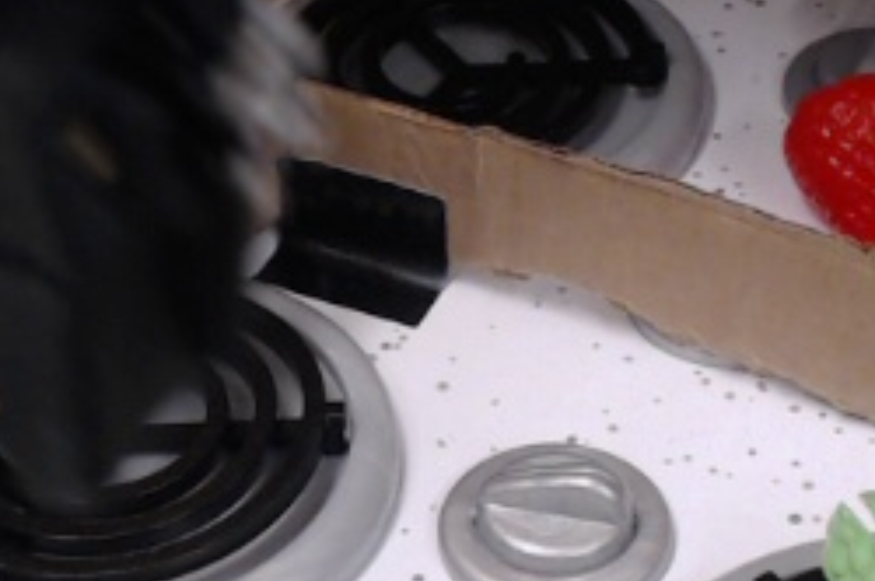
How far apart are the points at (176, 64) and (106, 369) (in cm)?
2.9
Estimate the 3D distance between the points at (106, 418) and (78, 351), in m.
0.01
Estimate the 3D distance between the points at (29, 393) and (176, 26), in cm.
3.7
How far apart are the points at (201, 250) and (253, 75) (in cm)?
3.8
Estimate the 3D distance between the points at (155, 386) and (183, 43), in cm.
4.7
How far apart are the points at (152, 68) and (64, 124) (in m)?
0.007
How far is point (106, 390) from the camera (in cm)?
17.2
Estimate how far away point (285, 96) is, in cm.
15.4
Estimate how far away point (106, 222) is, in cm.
15.9
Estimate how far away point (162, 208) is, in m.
0.16
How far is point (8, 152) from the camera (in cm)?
15.0
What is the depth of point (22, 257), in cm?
15.8
